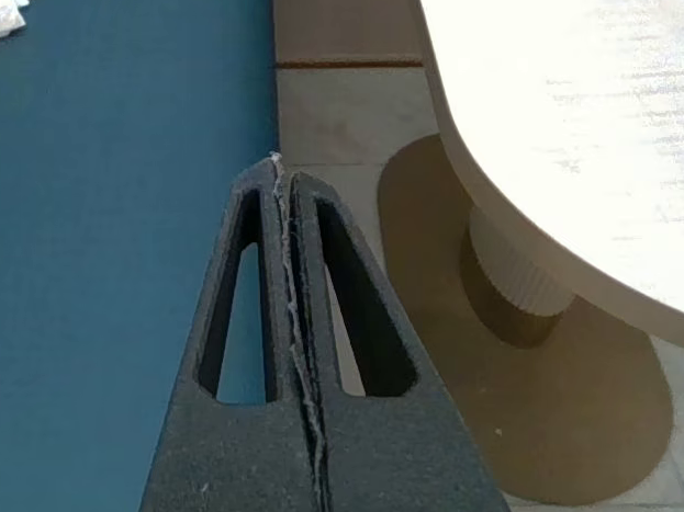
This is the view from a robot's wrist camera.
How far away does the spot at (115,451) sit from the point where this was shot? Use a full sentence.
Measured from the camera, the spot at (115,451) is 51.6 cm away.
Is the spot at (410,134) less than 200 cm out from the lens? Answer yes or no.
yes
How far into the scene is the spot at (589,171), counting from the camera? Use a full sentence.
From the viewpoint of this photo, the spot at (589,171) is 36.1 cm away.
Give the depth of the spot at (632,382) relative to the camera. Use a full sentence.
The spot at (632,382) appears at a camera distance of 116.8 cm.
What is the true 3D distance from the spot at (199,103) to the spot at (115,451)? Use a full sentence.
The spot at (199,103) and the spot at (115,451) are 40.7 cm apart.
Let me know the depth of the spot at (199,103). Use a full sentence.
The spot at (199,103) is at a depth of 77.5 cm.
